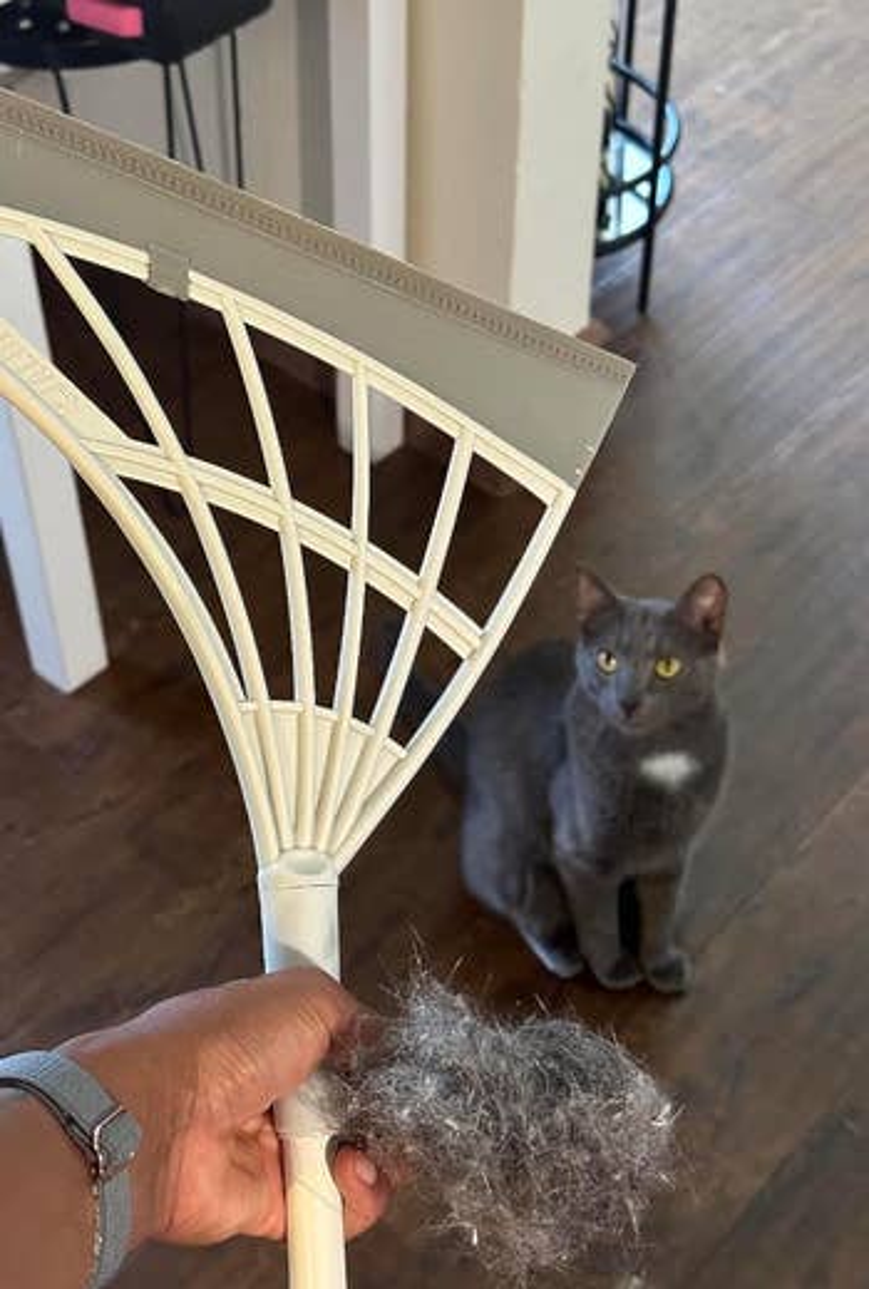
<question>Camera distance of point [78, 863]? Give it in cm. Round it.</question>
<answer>238 centimeters.</answer>
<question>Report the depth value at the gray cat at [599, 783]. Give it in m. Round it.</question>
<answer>2.12 meters.</answer>
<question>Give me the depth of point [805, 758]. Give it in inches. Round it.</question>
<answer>98 inches.</answer>
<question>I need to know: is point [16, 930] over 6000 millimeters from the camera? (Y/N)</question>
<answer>N.</answer>
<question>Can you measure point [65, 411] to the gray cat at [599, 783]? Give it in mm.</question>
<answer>783 millimeters.</answer>
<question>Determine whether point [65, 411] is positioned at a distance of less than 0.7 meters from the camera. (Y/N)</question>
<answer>N.</answer>
